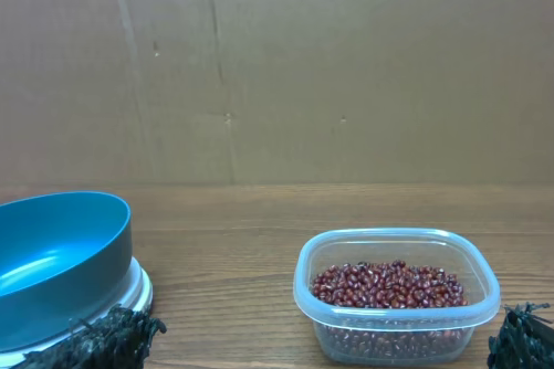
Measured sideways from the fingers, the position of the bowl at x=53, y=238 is 28 centimetres to the left.
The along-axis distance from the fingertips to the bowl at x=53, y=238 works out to 24 centimetres.
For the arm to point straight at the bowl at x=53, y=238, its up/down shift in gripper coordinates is 12 centimetres down.
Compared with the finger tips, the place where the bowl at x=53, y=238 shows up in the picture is higher.
